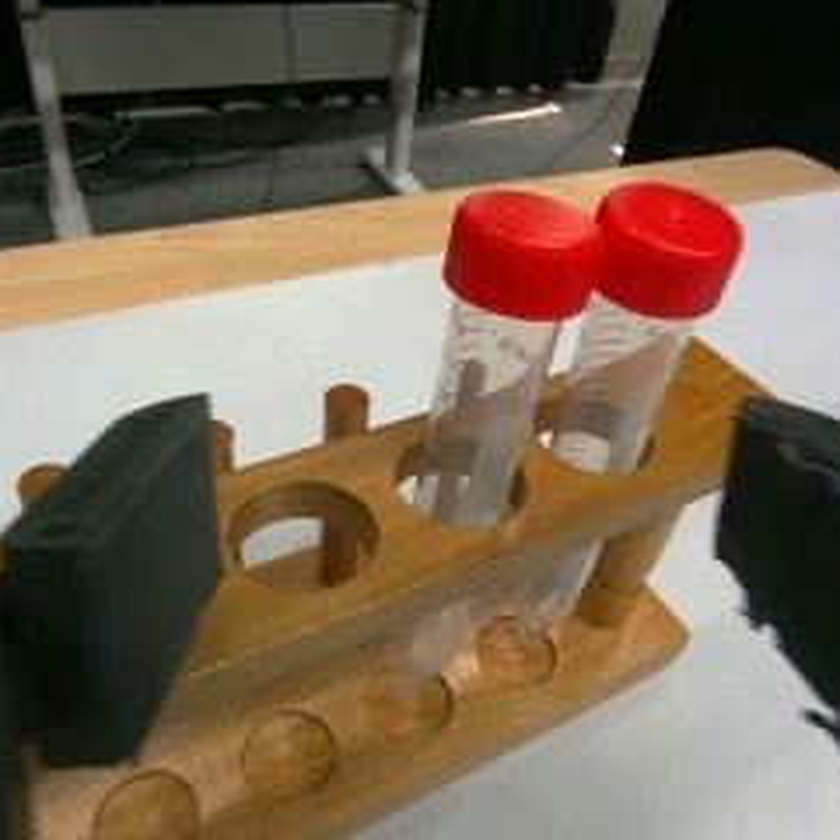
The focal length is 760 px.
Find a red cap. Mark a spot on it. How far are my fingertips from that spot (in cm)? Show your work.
Where the fingertips would meet: at (463, 471), depth ≈ 11.4 cm
Red cap: at (526, 239), depth ≈ 9.9 cm
Forward = object depth - fingertip depth = 9.9 - 11.4 = -1.5 cm
Right of the fingertips ≈ 0.7 cm
Down from the fingertips ≈ -3.1 cm
Distance = √(forward² + right² + down²) = √((-1.5)² + 0.7² + (-3.1)²) = 3.5 cm
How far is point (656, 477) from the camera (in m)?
0.138
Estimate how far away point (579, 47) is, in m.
2.351
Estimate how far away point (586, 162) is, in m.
2.047
